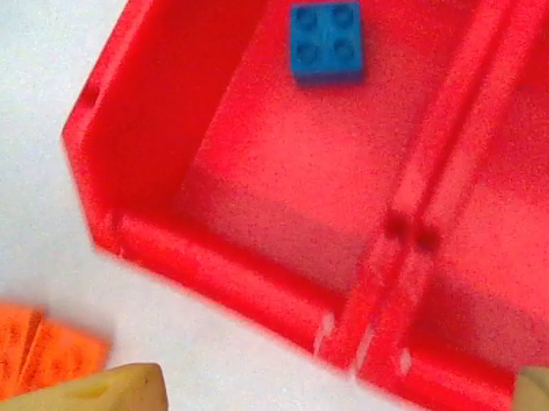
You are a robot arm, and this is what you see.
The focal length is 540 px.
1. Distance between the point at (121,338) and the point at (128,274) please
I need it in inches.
about 1.2 inches
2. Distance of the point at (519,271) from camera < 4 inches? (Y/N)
N
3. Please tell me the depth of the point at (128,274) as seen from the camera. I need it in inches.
about 10.3 inches
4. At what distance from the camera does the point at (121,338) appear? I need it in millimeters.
about 258 millimeters
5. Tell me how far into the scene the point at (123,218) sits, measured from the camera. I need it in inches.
about 8.5 inches
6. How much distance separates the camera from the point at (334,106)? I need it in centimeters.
about 24.4 centimeters
